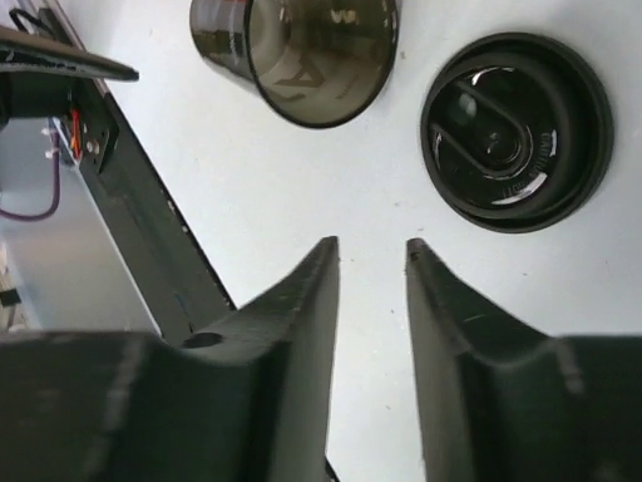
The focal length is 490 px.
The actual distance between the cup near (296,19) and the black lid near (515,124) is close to 6 inches.
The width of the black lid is 3 inches.
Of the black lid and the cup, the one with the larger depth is the cup.
